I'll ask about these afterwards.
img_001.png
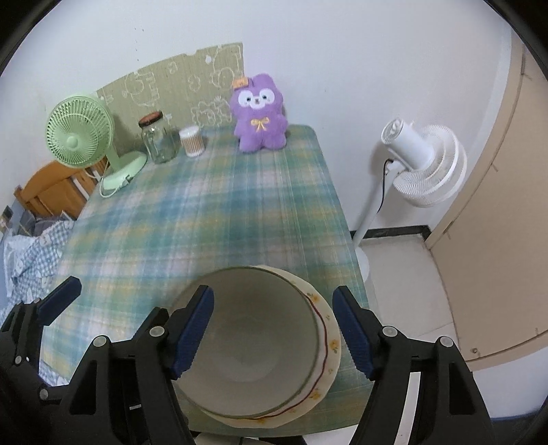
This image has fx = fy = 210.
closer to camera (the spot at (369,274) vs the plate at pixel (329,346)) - The plate at pixel (329,346)
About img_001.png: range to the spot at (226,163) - 0.48 meters
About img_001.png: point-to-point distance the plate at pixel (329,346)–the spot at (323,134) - 0.62 meters
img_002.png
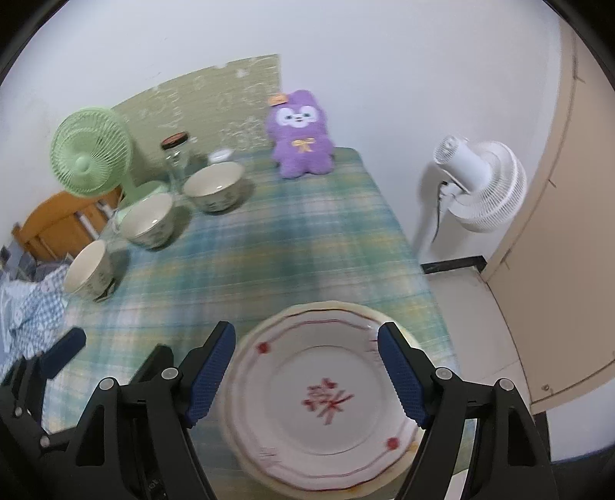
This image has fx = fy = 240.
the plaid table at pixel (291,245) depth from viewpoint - 0.36 meters
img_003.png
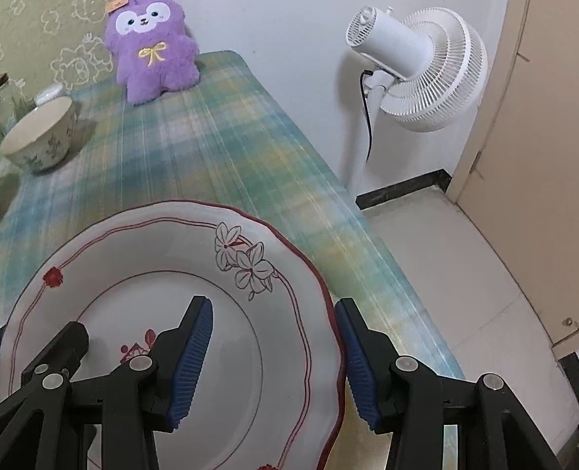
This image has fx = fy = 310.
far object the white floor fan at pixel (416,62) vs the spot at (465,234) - The spot at (465,234)
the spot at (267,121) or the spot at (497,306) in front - The spot at (267,121)
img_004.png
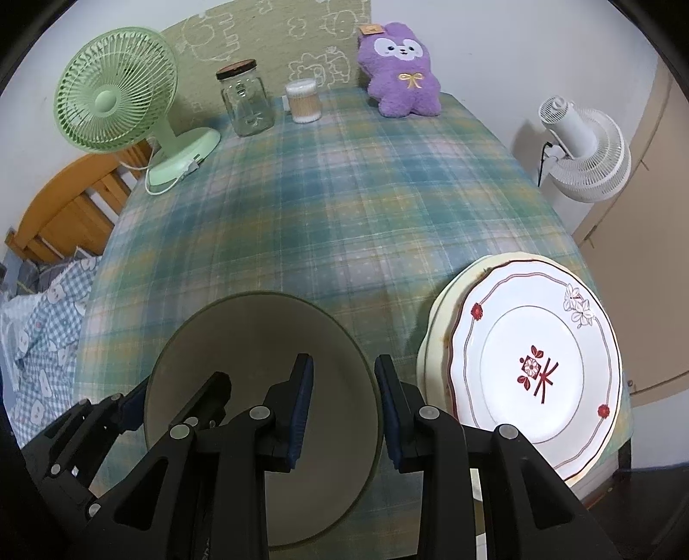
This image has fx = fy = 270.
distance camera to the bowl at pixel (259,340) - 0.14 meters
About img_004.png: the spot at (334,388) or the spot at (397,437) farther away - The spot at (334,388)
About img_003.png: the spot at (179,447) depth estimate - 0.11 meters
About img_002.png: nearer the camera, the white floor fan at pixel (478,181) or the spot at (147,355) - The spot at (147,355)
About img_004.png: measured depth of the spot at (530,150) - 0.58 meters
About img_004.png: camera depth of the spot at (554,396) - 0.15 meters
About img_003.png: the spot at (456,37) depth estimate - 0.41 meters
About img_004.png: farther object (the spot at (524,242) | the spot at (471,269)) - The spot at (524,242)
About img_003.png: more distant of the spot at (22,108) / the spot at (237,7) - The spot at (237,7)
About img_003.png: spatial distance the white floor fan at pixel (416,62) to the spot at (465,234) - 0.86 meters
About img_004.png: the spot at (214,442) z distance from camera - 0.07 meters
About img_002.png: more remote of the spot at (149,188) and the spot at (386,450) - The spot at (149,188)
